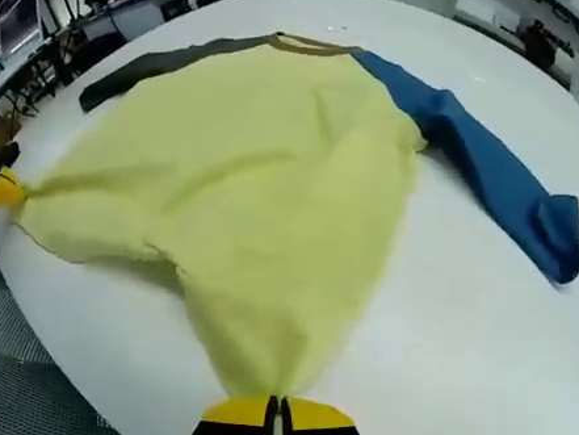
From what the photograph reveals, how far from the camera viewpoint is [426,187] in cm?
19.4

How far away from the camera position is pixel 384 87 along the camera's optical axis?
0.27m

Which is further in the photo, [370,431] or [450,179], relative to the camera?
[450,179]

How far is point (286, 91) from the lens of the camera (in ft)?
0.86

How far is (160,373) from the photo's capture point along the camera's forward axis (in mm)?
123

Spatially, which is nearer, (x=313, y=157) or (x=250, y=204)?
(x=250, y=204)

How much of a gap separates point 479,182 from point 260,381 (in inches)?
8.48

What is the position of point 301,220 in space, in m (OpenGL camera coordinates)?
(0.007, -0.002, -0.171)

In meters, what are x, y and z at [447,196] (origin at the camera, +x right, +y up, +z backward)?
(0.121, 0.021, -0.190)

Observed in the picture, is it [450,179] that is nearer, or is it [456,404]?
[456,404]

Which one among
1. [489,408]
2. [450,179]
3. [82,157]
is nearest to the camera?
[489,408]

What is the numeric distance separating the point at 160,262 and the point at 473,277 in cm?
20.6

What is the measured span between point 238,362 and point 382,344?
7.7 centimetres

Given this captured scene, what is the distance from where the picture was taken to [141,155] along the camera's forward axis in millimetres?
216

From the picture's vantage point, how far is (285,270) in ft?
0.48

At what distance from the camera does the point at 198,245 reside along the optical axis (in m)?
0.16

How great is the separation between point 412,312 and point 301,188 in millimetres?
105

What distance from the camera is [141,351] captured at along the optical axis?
0.427 feet

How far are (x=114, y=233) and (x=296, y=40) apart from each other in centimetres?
35.6

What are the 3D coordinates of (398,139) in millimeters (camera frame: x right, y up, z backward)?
(92, 68, -217)

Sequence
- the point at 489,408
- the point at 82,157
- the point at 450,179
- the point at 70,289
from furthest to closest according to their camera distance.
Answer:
1. the point at 82,157
2. the point at 450,179
3. the point at 70,289
4. the point at 489,408

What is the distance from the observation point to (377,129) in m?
0.23

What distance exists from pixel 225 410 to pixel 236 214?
0.391ft
